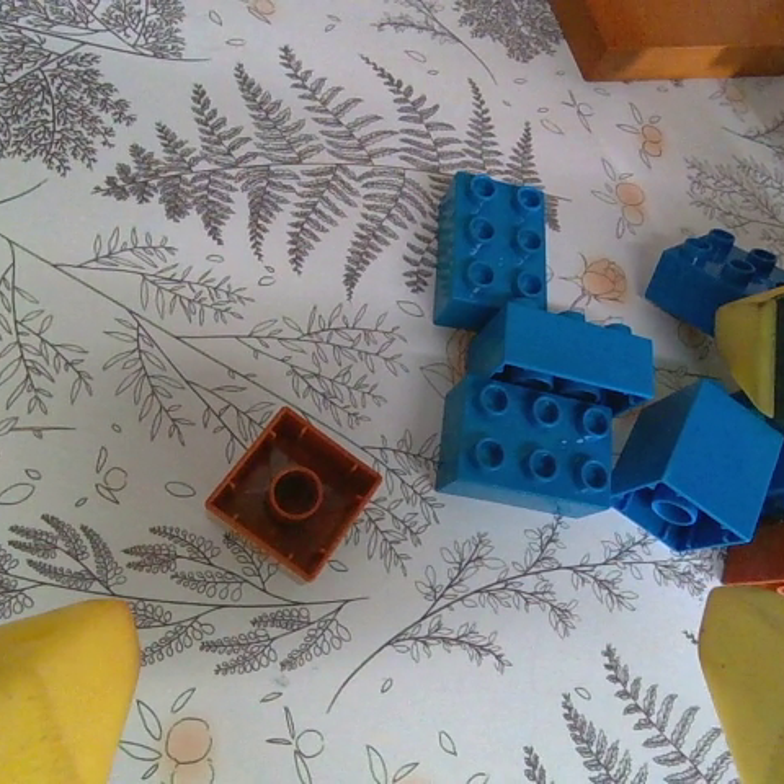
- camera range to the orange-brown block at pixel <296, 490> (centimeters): 16.6
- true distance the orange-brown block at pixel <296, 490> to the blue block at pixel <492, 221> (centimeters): 10.6
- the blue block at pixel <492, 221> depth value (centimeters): 20.4
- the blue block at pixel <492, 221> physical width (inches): 1.3
